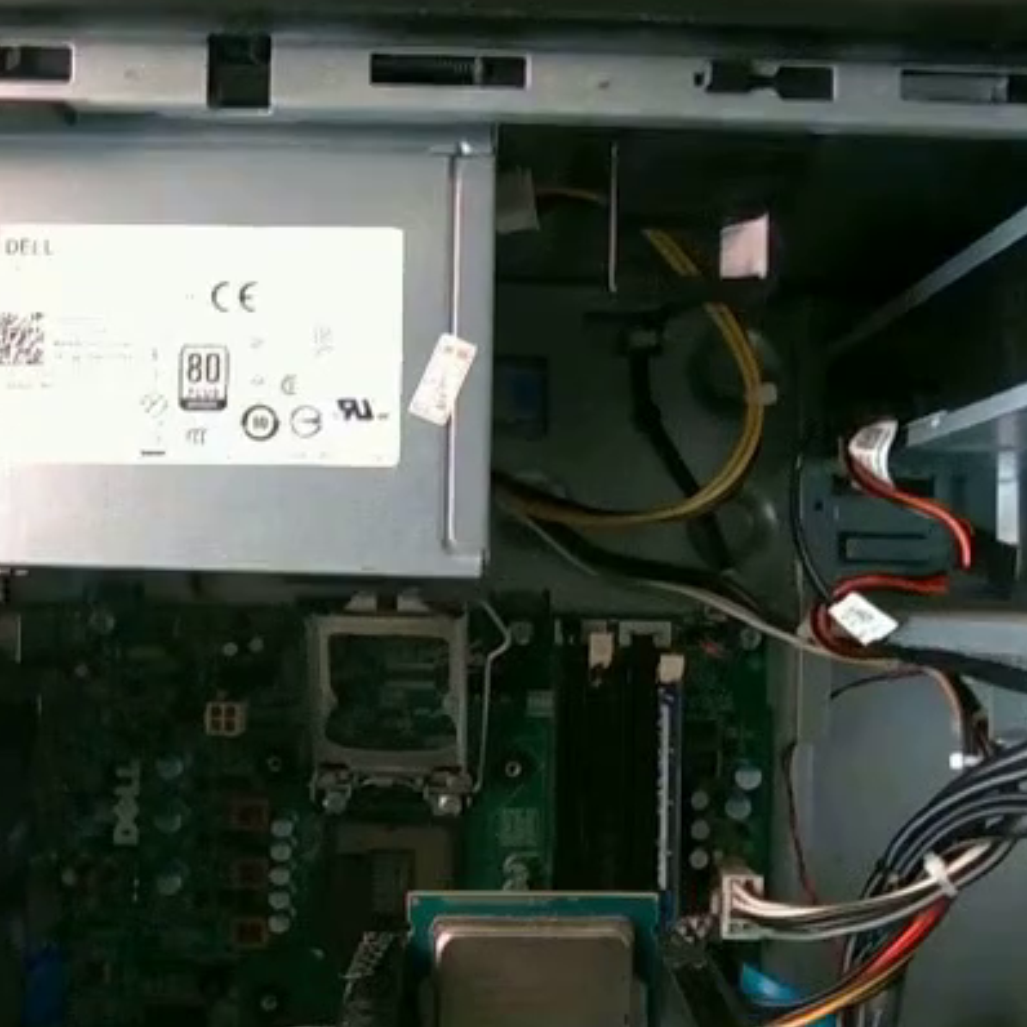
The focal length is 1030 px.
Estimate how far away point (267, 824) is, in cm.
31.7
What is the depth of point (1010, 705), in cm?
27.6
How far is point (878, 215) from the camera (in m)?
0.234
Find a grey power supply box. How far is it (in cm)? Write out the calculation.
Position in the image: (127, 347)
Edges: (121, 567), (131, 133)
Apparent size = sqrt((131 - 121)**2 + (567 - 133)**2) = 434 px
Real size ~ 7.8 cm
Depth = focal length * real size / apparent size = 1030 * 7.8 / 434 = 18.5 cm
